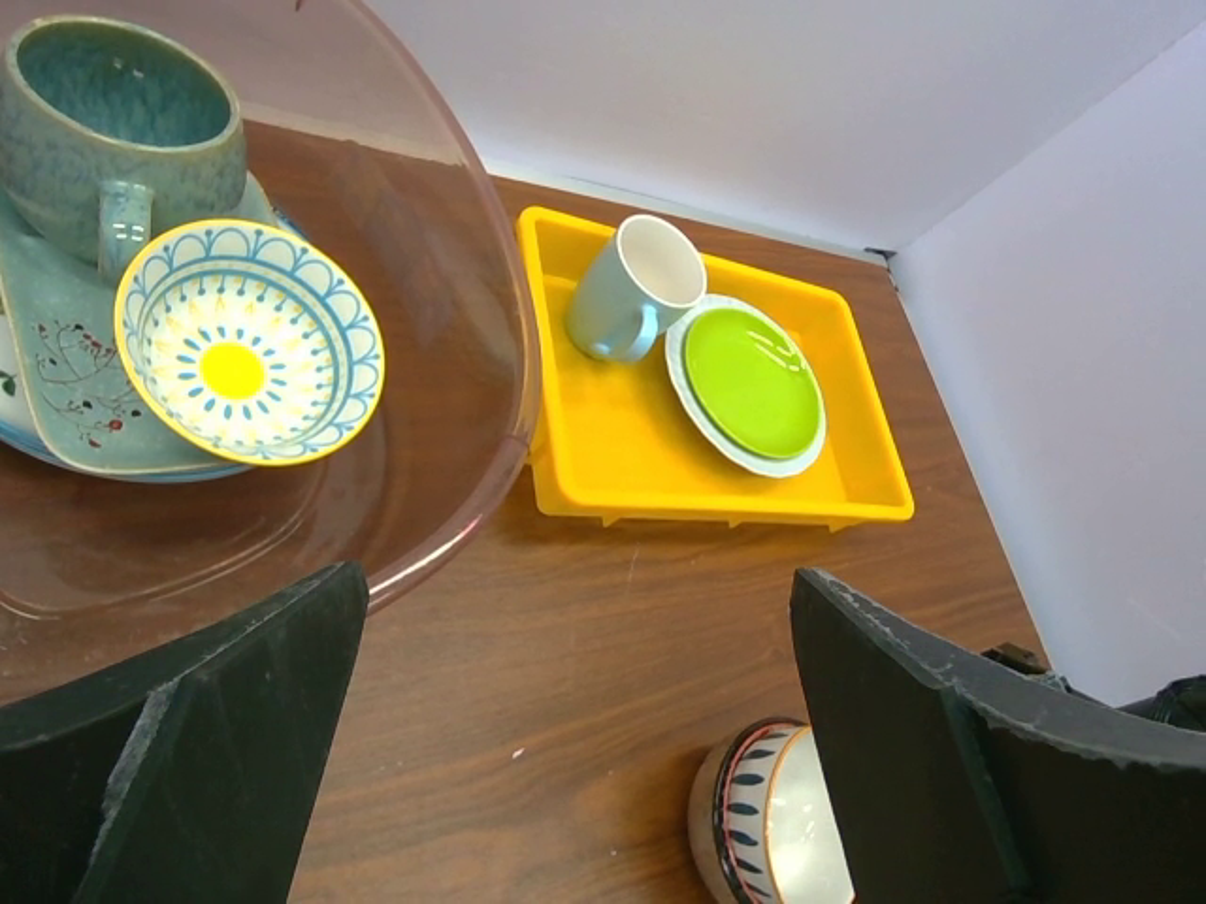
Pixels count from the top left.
Would the teal mug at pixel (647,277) be narrow enough for fingers opened to 10 cm? -> Yes.
If the robot picked up the yellow-and-blue patterned bowl at pixel (249,339), which horizontal direction would it need to carry it to reach the teal mug? -> Right.
quick depth q: does the yellow-and-blue patterned bowl at pixel (249,339) need to go farther from the cam or closer to the cam to get to the teal mug? -> Farther.
